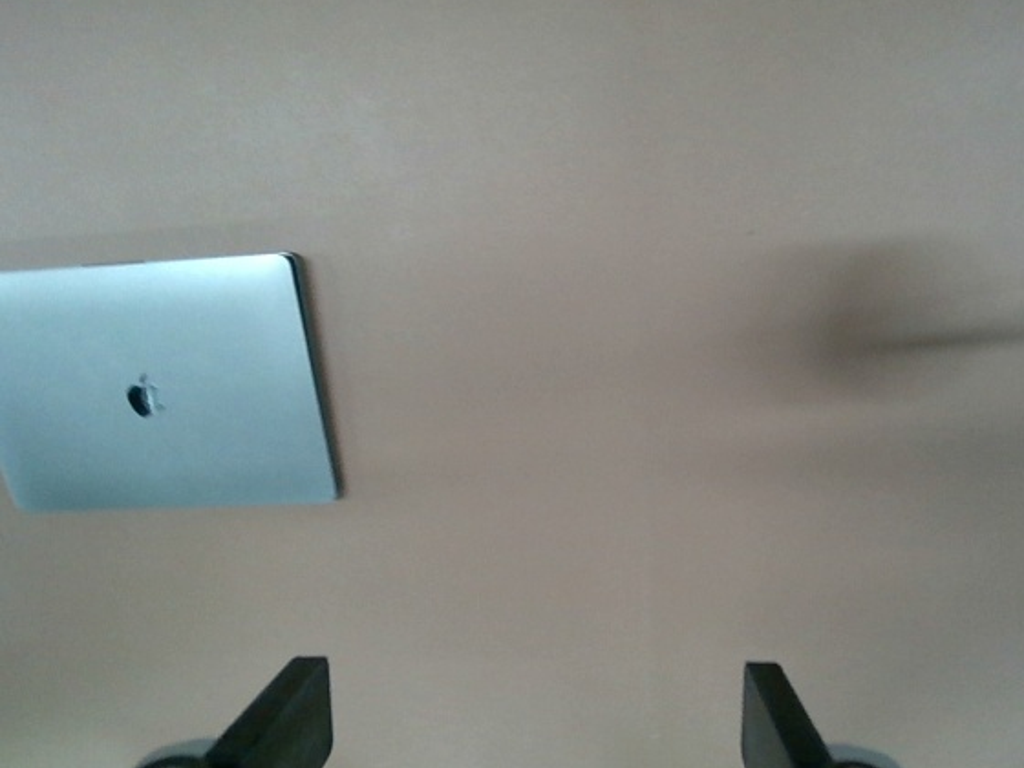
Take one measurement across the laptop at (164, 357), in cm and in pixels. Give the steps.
Physical size ≈ 21.3 cm
Edge pixels: (161, 262), (170, 505)
Size in the image = √((170 - 161)² + (505 - 262)²) = 243 px
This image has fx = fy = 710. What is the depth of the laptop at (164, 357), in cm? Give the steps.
Distance from the camera = focal length × physical size / size in the image = 710 × 21.3 / 243 = 62.2 cm
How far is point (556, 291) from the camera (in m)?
0.554
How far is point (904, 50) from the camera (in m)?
0.489
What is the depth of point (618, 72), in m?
0.506
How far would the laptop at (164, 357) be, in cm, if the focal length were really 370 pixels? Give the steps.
Distance from the camera = focal length × physical size / size in the image = 370 × 21.3 / 243 = 32.4 cm
